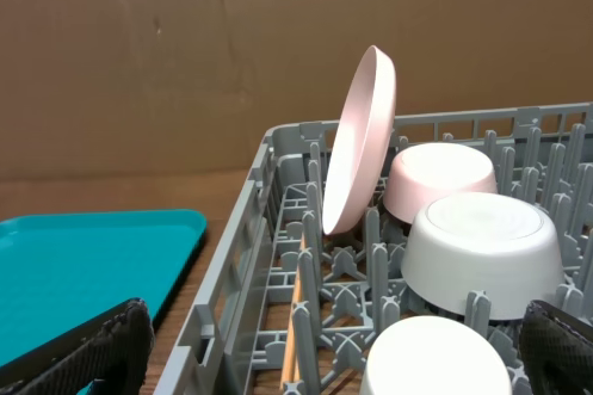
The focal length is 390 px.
Prompt: To aim at the pale pink plate at (378,98), where should the TCP go, across and up or down?
Response: Right: 3.2 cm, up: 0.4 cm

Prompt: How deep is the bowl at (482,244) relative to the fingertips, in the gripper's pointing direction?
Response: 13.7 cm

Prompt: What's the distance to the pale pink plate at (378,98) from the camera position?
Response: 29.4 cm

Prompt: how far sideways is the bowl at (482,244) from the tool tip
Response: Right: 9.5 cm

